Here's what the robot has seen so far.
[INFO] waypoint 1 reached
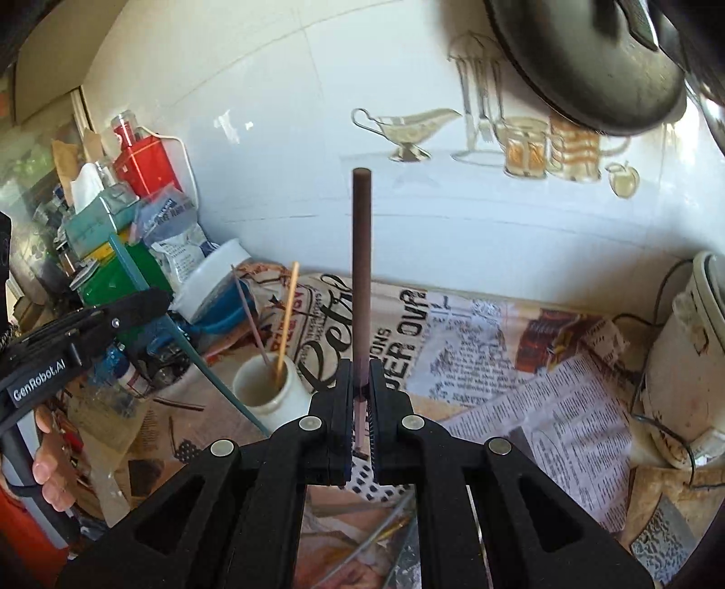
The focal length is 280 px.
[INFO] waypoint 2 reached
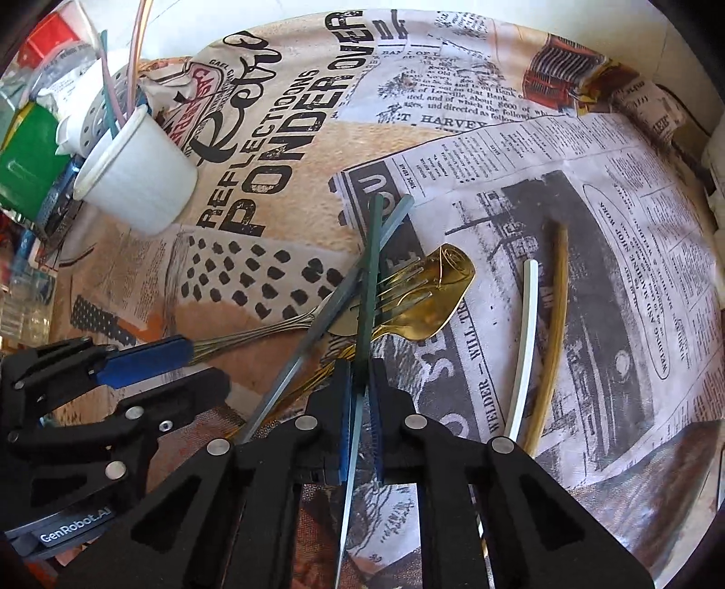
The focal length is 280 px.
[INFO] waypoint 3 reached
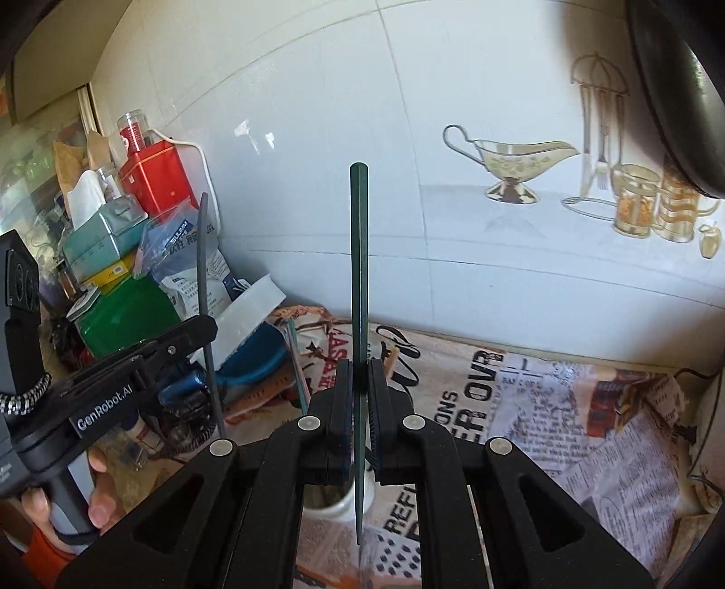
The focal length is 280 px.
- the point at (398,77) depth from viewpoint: 7.9 in
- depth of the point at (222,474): 2.1 in
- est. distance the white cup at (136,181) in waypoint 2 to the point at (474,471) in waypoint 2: 9.8 in
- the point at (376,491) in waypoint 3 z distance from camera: 11.0 in
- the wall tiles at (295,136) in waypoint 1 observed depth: 13.7 in
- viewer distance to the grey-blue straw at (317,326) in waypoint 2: 5.4 in
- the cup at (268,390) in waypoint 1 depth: 13.8 in
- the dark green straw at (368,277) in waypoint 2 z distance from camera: 5.1 in
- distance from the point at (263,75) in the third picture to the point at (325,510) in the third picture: 18.6 in
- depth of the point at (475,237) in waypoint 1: 13.8 in
